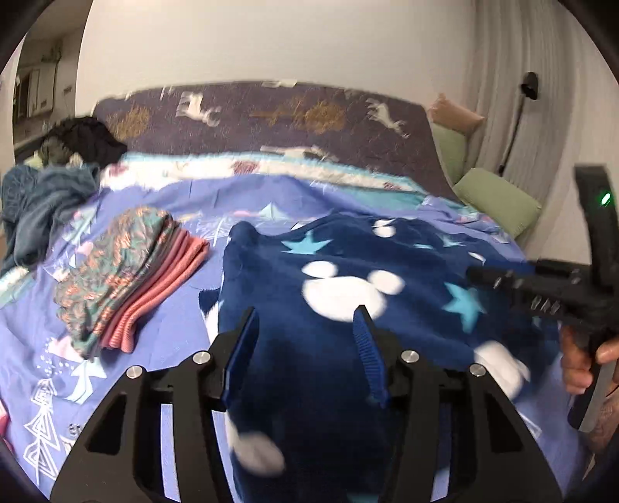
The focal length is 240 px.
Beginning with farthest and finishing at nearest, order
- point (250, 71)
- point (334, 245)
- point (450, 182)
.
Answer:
point (450, 182) → point (250, 71) → point (334, 245)

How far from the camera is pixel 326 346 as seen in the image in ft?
0.493

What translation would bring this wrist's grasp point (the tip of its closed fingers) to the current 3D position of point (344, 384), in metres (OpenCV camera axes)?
(0.023, 0.047, 0.000)

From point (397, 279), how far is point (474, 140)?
170.4 centimetres

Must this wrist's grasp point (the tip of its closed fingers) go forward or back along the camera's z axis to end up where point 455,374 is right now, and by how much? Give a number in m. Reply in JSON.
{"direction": "back", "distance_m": 0.064}

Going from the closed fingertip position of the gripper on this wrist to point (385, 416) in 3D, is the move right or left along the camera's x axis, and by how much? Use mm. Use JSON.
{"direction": "right", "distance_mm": 48}

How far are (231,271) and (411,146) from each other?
125.0 centimetres

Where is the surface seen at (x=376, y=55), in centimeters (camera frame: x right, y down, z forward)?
(40.6, -115.2, 100.9)

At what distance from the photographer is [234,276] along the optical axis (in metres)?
0.191

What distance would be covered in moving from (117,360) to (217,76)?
131.3cm

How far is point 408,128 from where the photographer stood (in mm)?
1122

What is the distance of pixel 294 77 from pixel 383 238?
1199 mm

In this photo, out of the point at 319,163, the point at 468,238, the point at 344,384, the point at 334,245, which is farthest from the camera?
the point at 319,163

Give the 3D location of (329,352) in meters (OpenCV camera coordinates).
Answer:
(0.015, 0.066, 0.147)

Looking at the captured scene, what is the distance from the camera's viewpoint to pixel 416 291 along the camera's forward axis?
0.658 feet

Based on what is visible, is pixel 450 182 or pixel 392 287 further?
pixel 450 182

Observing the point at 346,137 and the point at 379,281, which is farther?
the point at 346,137

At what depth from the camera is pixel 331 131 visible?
1.026m

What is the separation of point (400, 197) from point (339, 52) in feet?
3.105

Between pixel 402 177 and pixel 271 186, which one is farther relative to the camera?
pixel 402 177

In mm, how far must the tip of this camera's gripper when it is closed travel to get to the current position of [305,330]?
34

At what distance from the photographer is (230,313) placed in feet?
0.531

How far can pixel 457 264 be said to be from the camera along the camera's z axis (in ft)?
0.794

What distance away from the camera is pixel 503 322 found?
0.534 ft

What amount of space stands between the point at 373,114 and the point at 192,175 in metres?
0.956

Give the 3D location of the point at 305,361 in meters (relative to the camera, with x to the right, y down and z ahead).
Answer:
(-0.001, 0.070, 0.140)

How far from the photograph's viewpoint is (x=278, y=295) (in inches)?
7.13
